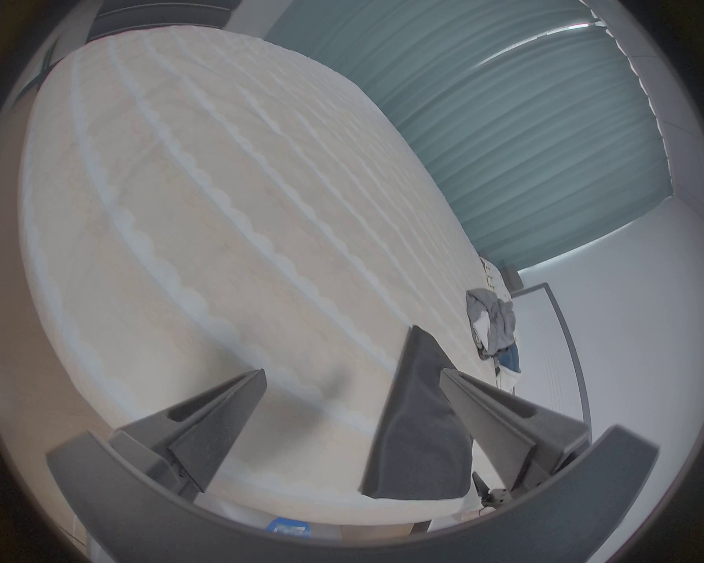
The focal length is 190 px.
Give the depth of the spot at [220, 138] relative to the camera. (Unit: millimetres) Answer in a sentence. Along the camera's viewing axis, the spot at [220, 138] is 153 mm out.
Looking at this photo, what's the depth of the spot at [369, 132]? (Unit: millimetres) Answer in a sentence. In this image, the depth of the spot at [369, 132] is roughly 509 mm.
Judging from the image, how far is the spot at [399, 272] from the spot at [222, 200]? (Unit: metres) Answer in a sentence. The actual distance between the spot at [399, 272] and the spot at [222, 200] is close to 0.261 m.
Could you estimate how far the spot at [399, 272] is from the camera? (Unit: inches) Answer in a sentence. In this image, the depth of the spot at [399, 272] is roughly 12.1 in.
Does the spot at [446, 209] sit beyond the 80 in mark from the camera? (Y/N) N
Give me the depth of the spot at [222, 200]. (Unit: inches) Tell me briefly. The spot at [222, 200] sits 5.6 in from the camera.
